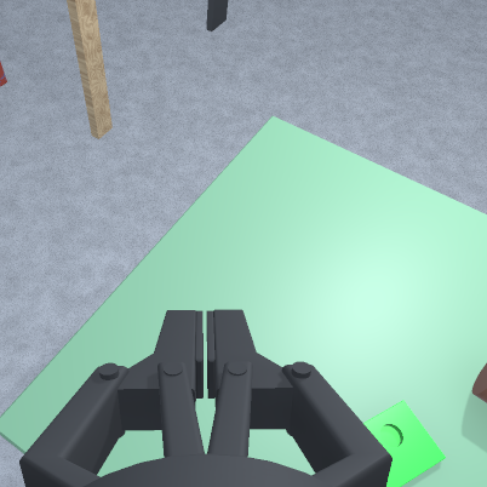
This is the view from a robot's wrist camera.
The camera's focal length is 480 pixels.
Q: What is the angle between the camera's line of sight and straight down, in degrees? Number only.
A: 37
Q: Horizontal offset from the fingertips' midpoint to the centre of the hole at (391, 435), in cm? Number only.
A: 18
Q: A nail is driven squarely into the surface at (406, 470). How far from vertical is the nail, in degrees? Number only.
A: 0
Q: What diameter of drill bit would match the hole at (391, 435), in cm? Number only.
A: 2
